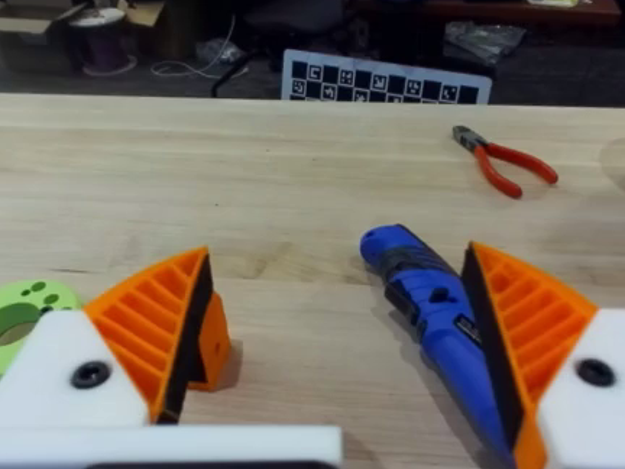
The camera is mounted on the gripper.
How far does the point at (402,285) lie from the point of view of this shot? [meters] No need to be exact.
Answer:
Approximately 0.36 m.
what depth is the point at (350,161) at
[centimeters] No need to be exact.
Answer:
It's roughly 54 cm from the lens.
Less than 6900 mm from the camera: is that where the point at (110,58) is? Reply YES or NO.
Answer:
YES
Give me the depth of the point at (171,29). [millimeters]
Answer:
Depth: 3094 mm.
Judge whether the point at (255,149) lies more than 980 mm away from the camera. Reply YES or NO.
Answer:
NO
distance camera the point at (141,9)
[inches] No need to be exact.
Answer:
Its depth is about 120 in.
